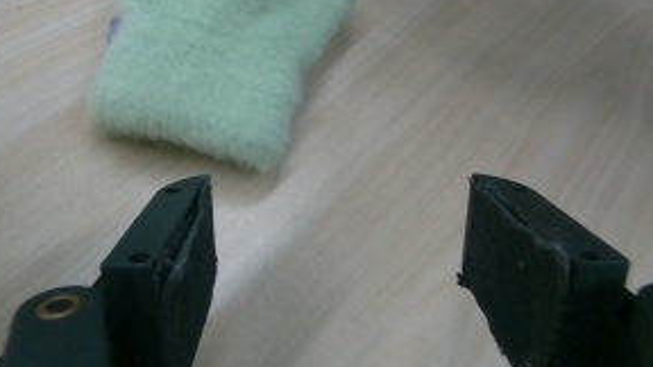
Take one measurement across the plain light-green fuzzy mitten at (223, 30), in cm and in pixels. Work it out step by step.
Physical size ~ 6.6 cm
Endpoints: (121, 2), (317, 56)
Apparent size = sqrt((317 - 121)**2 + (56 - 2)**2) = 203 px
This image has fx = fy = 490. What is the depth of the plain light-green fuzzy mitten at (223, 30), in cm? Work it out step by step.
Depth = focal length * physical size / apparent size = 490 * 6.6 / 203 = 15.9 cm
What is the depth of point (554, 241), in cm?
7.3
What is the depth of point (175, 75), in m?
0.15
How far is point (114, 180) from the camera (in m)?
0.14
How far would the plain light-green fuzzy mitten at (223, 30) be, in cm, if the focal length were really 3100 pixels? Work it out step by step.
Depth = focal length * physical size / apparent size = 3100 * 6.6 / 203 = 100.8 cm
